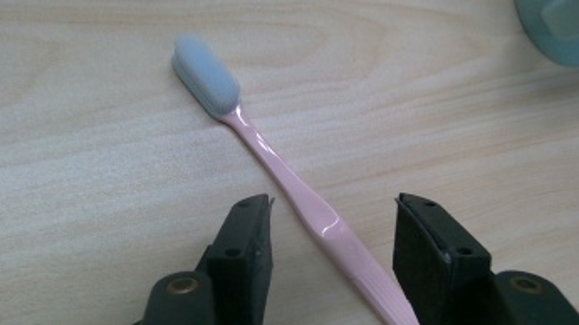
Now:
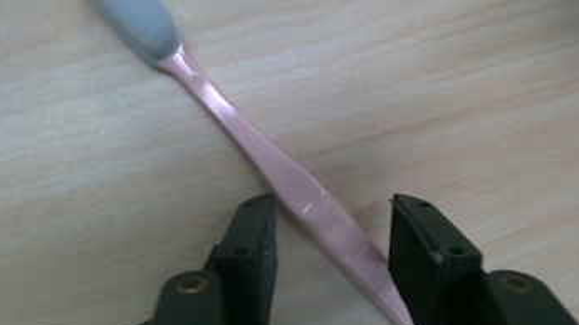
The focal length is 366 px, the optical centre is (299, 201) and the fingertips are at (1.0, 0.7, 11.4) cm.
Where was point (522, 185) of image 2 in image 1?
[497, 213]
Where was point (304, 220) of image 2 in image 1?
[323, 240]
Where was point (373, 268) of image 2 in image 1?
[377, 282]
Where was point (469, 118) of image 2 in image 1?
[452, 161]
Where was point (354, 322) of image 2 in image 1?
out of view
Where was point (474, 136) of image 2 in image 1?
[457, 175]
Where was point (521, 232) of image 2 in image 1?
[499, 251]
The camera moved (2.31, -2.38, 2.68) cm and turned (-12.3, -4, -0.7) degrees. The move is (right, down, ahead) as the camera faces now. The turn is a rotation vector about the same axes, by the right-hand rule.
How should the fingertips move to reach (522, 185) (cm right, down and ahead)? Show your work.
In image 1: (497, 213)
Lens distortion: small
Corrected for the turn = (497, 213) rotated by (12.3, 4, 0.7) degrees = (535, 135)
Shift in y = 135 − 185 = -50 px
Pixels from centre = 135 − 201 = -66 px
Depth = (focal length × move down − pixels from centre × move ahead) / shift = (366 × (-2.38) − (-66) × 2.68) / (-50) = (-871.08 − (-176.88)) / (-50) = -694.2 / (-50) = 13.9 cm
Right of the camera = (x − centre x) × depth / focal length = (522 − 299) × 13.9 / 366 = 8.5 cm
Down from the camera = (y − centre y) × depth / focal length = (185 − 201) × 13.9 / 366 = -0.6 cm
From the fingertips = (right, down, depth) − fingertips = (8.5, -0.6, 13.9) − (1.0, 0.7, 11.4) = (7.5, -1.3, 2.5) cm
Would the fingertips close on that exact spot? no
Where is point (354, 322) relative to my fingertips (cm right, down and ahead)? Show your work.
In image 1: out of view, so can't triangulate
Estimated depth ≈ 12.2 cm
Right of the camera = (x − centre x) × depth / focal length = (354 − 299) × 12.2 / 366 = 1.8 cm
Down from the camera = (y − centre y) × depth / focal length = (322 − 201) × 12.2 / 366 = 4.0 cm
From the fingertips = (right, down, depth) − fingertips = (1.8, 4.0, 12.2) − (1.0, 0.7, 11.4) = (0.8, 3.3, 0.8) cm
Would the fingertips close on that exact spot? no
